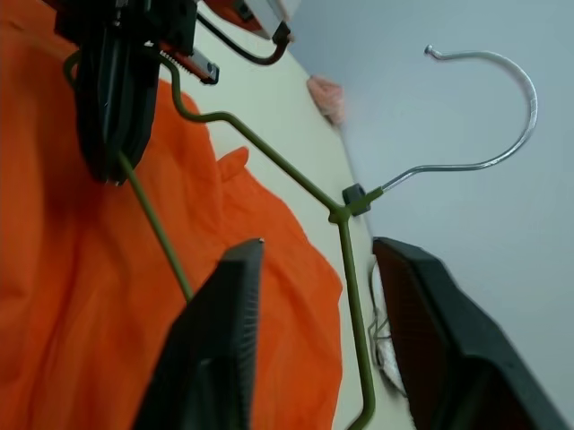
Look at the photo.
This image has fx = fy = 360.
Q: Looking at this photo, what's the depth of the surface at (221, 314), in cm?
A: 6.7 cm
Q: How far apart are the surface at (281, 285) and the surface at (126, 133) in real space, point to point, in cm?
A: 22.3 cm
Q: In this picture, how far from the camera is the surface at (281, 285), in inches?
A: 13.7 in
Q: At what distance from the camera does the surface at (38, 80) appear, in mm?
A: 197 mm
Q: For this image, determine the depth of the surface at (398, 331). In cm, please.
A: 8.0 cm
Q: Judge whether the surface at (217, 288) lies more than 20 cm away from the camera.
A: nope
